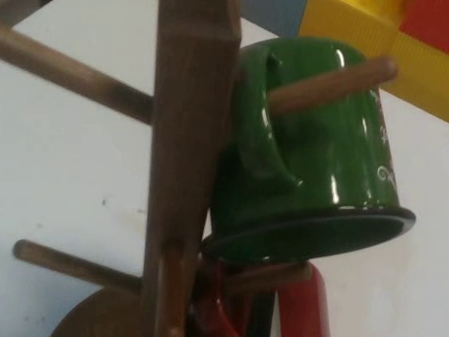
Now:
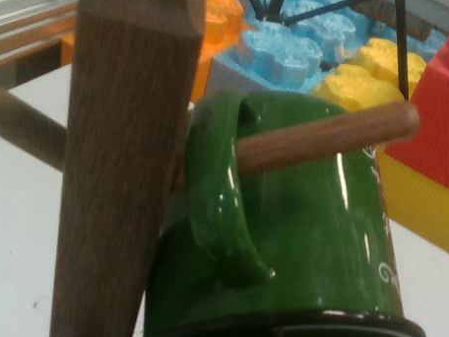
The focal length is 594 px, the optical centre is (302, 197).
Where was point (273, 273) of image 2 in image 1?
[300, 182]
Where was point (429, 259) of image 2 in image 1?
[441, 136]
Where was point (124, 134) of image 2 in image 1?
[192, 102]
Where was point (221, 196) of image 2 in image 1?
[258, 133]
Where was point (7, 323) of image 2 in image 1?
[84, 219]
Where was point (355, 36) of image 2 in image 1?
out of view
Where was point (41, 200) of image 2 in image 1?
[91, 110]
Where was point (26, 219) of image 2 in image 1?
[81, 128]
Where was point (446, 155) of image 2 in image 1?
out of view
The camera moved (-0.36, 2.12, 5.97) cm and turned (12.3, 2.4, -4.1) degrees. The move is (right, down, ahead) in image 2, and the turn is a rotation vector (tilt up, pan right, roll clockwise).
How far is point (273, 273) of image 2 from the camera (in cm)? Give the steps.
Match in image 1: (300, 182)
Lens distortion: small
With the camera's turn undone = (300, 182) rotated by (-12.3, -2.4, 4.1) degrees = (271, 310)
Parallax in y = 310 − 273 = 37 px
Pixels from centre = 310 − 197 = 113 px
Depth = (focal length × move down − pixels from centre × move ahead) / parallax = (594 × 2.12 − 113 × 5.97) / 37 = (1259.28 − 674.61) / 37 = 584.67 / 37 = 15.8 cm
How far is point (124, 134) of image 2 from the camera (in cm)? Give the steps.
Match in image 1: (192, 102)
Lens distortion: small
With the camera's turn undone = (192, 102) rotated by (-12.3, -2.4, 4.1) degrees = (170, 222)
Parallax in y = 222 − 134 = 88 px
Pixels from centre = 222 − 197 = 25 px
Depth = (focal length × move down − pixels from centre × move ahead) / parallax = (594 × 2.12 − 25 × 5.97) / 88 = (1259.28 − 149.25) / 88 = 1110.03 / 88 = 12.6 cm
